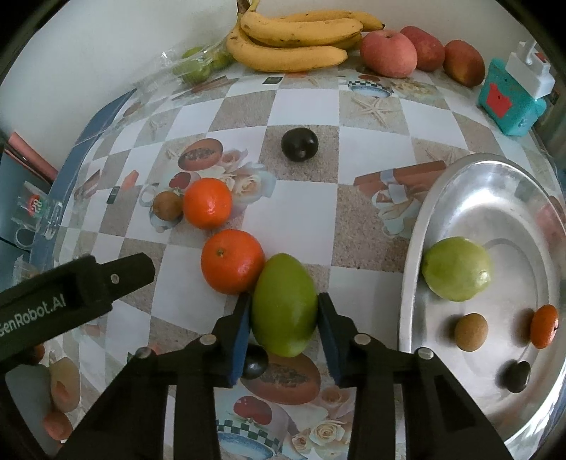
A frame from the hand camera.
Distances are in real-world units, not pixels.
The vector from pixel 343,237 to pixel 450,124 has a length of 18.0 centimeters.
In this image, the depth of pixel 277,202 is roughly 15.7 centimeters.
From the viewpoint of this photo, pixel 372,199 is 14.4 centimeters away.
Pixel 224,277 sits 11.6 centimeters from the camera.
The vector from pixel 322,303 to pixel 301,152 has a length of 10.6 centimeters.
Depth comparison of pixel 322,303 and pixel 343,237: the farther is pixel 343,237.
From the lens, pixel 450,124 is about 14.9 centimeters away.
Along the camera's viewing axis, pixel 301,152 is 15.0 centimeters out.
